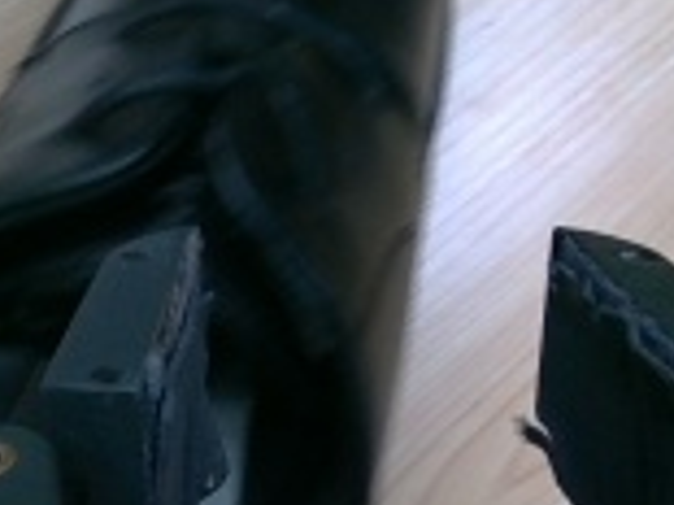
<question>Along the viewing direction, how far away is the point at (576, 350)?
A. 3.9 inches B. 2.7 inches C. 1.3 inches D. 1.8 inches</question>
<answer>A. 3.9 inches</answer>
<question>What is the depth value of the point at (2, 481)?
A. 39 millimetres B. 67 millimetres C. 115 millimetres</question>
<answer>B. 67 millimetres</answer>
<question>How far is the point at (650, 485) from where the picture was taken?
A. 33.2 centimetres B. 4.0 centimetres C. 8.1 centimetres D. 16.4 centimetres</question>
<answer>C. 8.1 centimetres</answer>
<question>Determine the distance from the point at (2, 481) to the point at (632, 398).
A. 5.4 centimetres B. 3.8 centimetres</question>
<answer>A. 5.4 centimetres</answer>
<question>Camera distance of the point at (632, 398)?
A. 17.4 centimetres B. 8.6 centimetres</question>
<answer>B. 8.6 centimetres</answer>
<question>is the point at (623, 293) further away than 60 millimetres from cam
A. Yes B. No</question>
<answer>A. Yes</answer>
